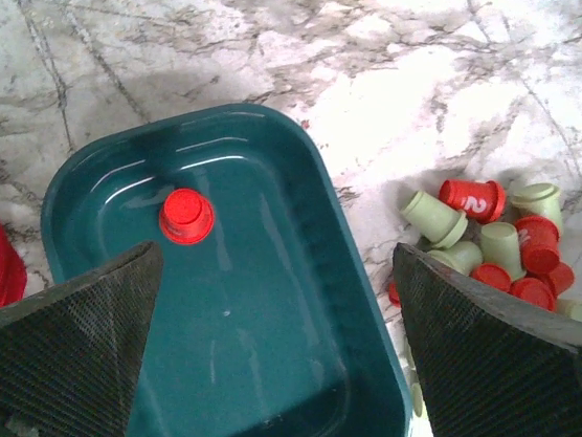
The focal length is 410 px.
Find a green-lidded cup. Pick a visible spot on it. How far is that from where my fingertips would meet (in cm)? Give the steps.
Where the fingertips would meet: at (262, 251), depth ≈ 15.0 cm
Green-lidded cup: at (442, 223), depth ≈ 30.7 cm
Ahead = object depth - fingertip depth = 30.7 - 15.0 = 15.7 cm
Right of the fingertips ≈ 12.8 cm
Down from the fingertips ≈ -0.1 cm
Distance = √(ahead² + right² + down²) = √(15.7² + 12.8² + (-0.1)²) = 20.3 cm
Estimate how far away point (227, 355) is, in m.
0.282
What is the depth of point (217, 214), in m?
0.295
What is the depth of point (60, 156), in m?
0.282
